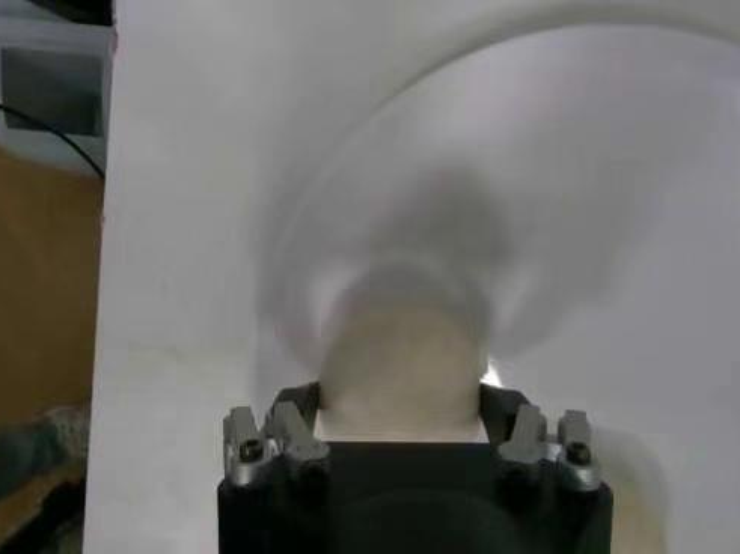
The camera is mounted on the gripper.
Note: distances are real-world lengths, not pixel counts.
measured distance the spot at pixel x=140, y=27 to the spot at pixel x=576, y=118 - 220mm
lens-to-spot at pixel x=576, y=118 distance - 226mm
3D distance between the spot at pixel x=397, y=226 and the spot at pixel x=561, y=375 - 111mm
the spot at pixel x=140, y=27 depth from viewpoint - 251mm
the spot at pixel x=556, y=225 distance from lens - 238mm
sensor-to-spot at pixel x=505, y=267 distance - 243mm
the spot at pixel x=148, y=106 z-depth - 254mm
